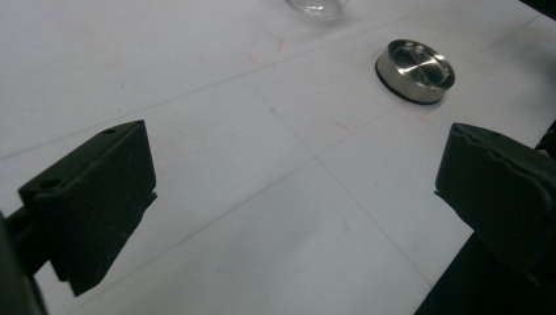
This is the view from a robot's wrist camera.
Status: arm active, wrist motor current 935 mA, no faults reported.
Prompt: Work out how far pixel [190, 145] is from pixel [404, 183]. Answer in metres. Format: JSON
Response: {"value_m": 0.154}

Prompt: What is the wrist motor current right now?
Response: 935 mA

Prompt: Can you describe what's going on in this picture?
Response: Two dark gripper jaws are spread apart over a white surface marked with thin lines and a few faint reddish marks. A shiny round metal object sits toward the upper right, and part of something clear, like glass or plastic, is visible at the top edge. Nothing is held between the jaws.

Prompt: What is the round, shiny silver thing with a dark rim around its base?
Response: It looks like a small, shallow metal dish or lid, though I can't be certain which.

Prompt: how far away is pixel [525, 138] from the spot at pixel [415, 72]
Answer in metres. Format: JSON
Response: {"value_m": 0.132}

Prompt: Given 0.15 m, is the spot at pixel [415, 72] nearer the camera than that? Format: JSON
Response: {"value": false}

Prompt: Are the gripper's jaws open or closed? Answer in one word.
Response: Open

